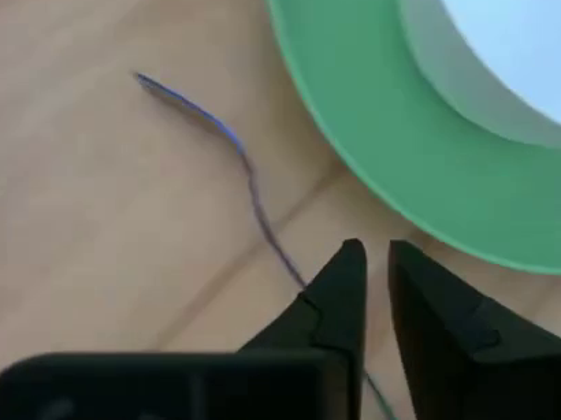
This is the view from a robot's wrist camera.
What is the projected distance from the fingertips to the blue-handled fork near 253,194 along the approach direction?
8.3 centimeters

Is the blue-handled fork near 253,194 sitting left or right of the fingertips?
left

